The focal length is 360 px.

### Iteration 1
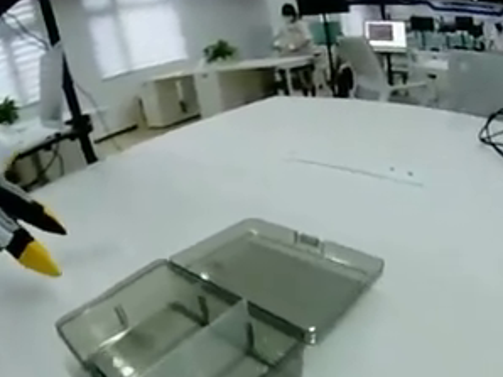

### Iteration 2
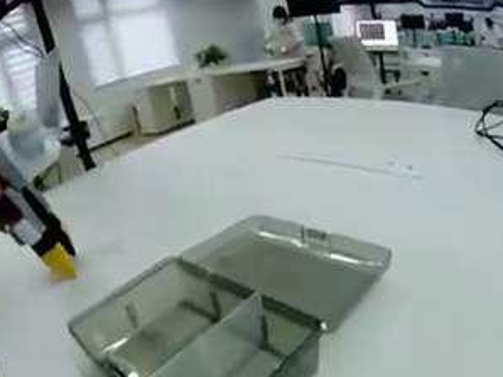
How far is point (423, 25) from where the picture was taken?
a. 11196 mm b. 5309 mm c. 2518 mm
b
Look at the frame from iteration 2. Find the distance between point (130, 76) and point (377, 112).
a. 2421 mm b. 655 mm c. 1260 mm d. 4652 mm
d
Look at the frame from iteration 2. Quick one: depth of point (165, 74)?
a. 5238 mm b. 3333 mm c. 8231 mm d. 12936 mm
a
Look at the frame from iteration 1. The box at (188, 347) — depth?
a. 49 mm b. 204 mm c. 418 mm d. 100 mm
b
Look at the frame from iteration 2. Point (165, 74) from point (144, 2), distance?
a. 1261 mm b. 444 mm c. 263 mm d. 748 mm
a
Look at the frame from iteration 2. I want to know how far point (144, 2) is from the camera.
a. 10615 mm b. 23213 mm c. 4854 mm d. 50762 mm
c
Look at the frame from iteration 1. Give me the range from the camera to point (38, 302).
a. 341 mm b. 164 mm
a
